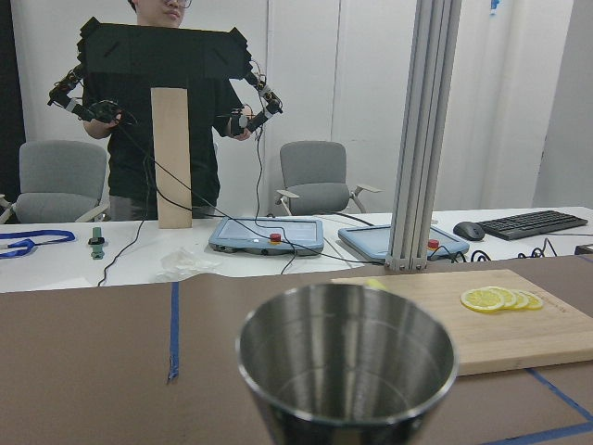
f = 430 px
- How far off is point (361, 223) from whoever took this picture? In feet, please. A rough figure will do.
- 4 ft
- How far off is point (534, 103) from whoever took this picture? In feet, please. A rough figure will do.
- 8 ft
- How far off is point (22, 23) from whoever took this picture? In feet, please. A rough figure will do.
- 7 ft
